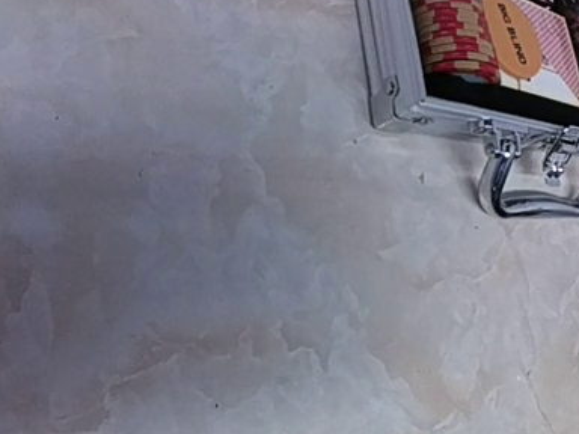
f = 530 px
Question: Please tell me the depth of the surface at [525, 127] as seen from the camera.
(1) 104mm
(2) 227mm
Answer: (2) 227mm

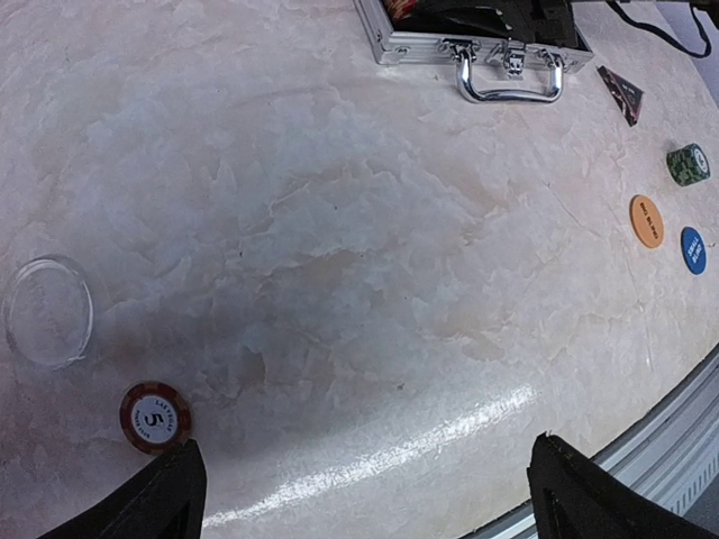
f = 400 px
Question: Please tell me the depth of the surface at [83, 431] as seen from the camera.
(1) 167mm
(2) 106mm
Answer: (1) 167mm

